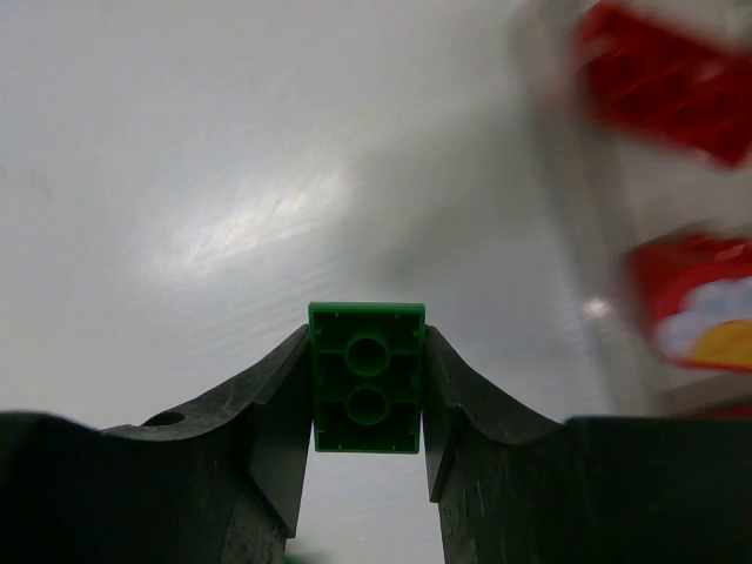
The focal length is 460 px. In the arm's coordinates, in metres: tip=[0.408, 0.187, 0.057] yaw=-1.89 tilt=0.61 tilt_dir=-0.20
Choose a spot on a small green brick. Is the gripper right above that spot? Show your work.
Small green brick: pixel (367, 346)
Spot straight below the gripper: (368, 337)
Error right in the image: about 0.002 m
Error up in the image: about 0.004 m
Image right, in the arm's axes = (cos(yaw), sin(yaw)) = (cos(-1.89), sin(-1.89)) = (-0.314, -0.949)
Image up, in the arm's axes = (-sin(yaw), cos(yaw)) = (0.949, -0.314)
Move = error right * image right + error up * image up = 0.002 * (-0.314, -0.949) + 0.004 * (0.949, -0.314) = (0.003, -0.003) m
Target = tip + move = (0.408, 0.187) + (0.003, -0.003) = (0.411, 0.184) m
Length of the move = sqrt(0.003^2 + (-0.003)^2) = 0.004 m
Lined up (within 0.02 m)? 0.004 < 0.02, so yes
